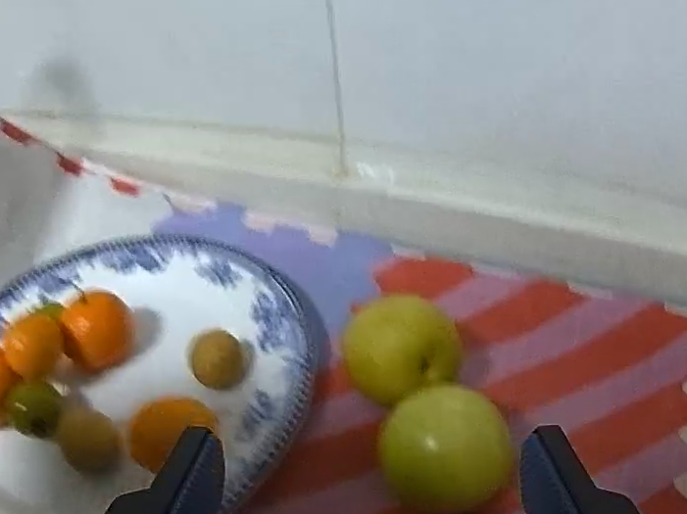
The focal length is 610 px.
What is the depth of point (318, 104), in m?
0.327
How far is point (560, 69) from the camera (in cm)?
25.8
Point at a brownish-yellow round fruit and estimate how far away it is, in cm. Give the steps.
Pixel: (218, 367)
Edges: (217, 329), (217, 389)
Span in pixels = 389 - 329 = 60 px
Actual span ≈ 2.7 cm
Distance from the camera = focal length × actual span / span in pixels = 610 × 2.7 / 60 = 27.4 cm
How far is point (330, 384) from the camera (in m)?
0.275
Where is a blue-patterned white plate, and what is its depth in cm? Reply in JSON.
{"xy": [6, 495], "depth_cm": 22.1}
